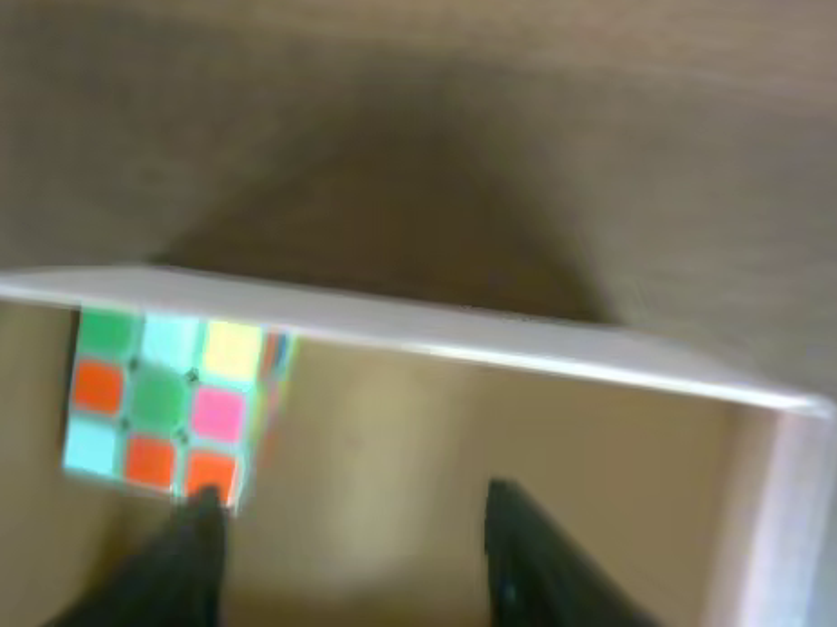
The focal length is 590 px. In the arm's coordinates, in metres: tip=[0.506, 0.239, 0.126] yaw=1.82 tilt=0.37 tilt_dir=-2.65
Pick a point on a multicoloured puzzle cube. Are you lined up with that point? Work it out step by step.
Multicoloured puzzle cube: at (181, 376)
Where the gripper would land: (371, 369)
Gap right in the picture ≈ -0.053 m
Gap up in the picture ≈ 0.006 m
Picture right, in the arm's axes = (cos(yaw), sin(yaw)) = (cos(1.82), sin(1.82)) = (-0.247, 0.969)
Picture up, in the arm's axes = (-sin(yaw), cos(yaw)) = (-0.969, -0.247)
Move = gap right * picture right + gap up * picture up = -0.053 * (-0.247, 0.969) + 0.006 * (-0.969, -0.247) = (0.007, -0.053) m
New position = tip + move = (0.506, 0.239) + (0.007, -0.053) = (0.513, 0.186) m
Distance to move = sqrt(0.007^2 + (-0.053)^2) = 0.053 m
Lined up (within 0.02 m)? 0.053 >= 0.02, so no
